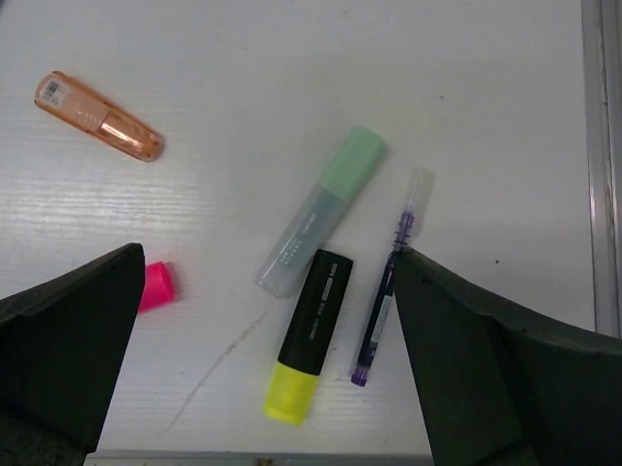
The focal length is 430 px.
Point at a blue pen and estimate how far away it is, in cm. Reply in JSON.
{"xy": [421, 178], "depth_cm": 27.9}
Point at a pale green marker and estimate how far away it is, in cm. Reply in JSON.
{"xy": [351, 169], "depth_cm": 26.3}
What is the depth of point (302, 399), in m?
0.256
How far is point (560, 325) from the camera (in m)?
0.082
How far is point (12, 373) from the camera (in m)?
0.079
